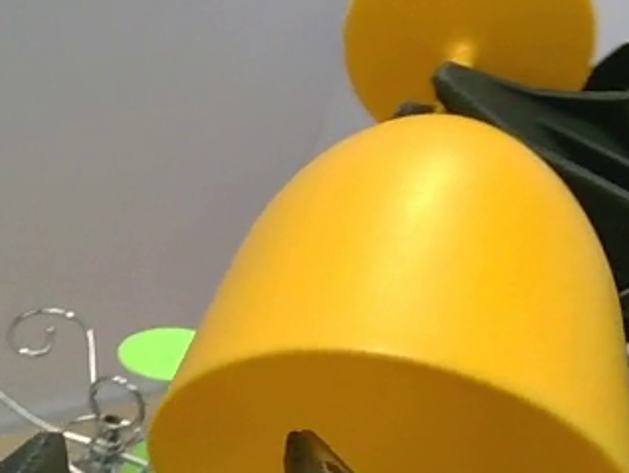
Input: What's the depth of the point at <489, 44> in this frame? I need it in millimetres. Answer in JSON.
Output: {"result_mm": 239}
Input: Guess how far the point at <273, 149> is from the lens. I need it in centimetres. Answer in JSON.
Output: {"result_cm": 106.0}
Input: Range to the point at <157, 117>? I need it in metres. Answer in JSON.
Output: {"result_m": 0.887}
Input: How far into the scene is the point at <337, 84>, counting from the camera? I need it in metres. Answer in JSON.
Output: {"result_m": 1.094}
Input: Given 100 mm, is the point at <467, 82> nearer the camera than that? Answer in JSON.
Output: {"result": false}
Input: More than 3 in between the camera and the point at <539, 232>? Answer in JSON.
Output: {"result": true}
